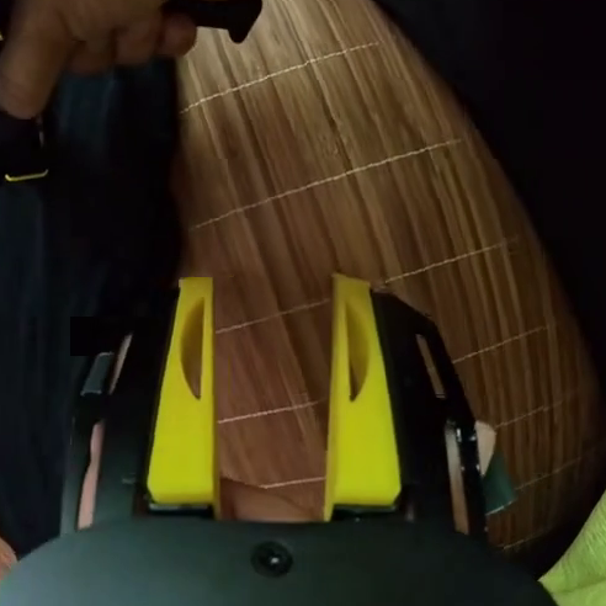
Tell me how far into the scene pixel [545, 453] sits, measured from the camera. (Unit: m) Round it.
0.27 metres
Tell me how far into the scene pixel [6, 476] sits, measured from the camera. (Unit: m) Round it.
0.31 metres
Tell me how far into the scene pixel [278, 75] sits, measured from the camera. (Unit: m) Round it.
0.22 metres
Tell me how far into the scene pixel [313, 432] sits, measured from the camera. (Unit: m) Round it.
0.27 metres
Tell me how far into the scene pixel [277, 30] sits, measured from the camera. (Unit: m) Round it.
0.21 metres
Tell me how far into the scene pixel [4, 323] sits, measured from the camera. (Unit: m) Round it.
0.27 metres
